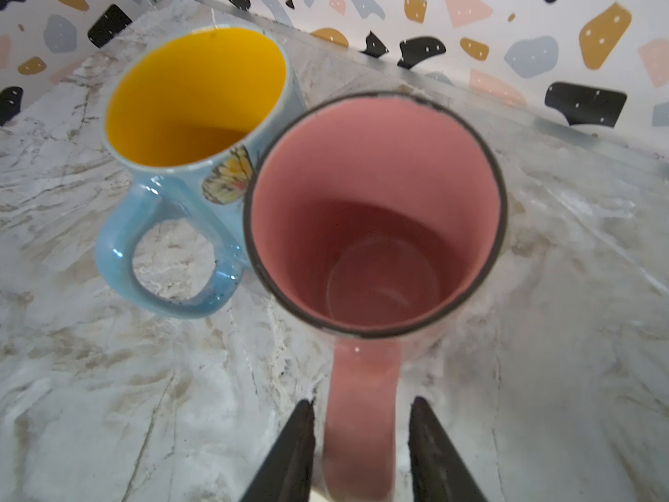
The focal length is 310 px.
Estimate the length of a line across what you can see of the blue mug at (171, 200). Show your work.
Real size ≈ 13.0 cm
Opposite edges: (135, 303), (233, 25)
Apparent size = √((233 - 135)² + (303 - 25)²) = 295 px
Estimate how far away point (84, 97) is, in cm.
32.3
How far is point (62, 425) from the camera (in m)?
0.19
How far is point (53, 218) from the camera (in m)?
0.26
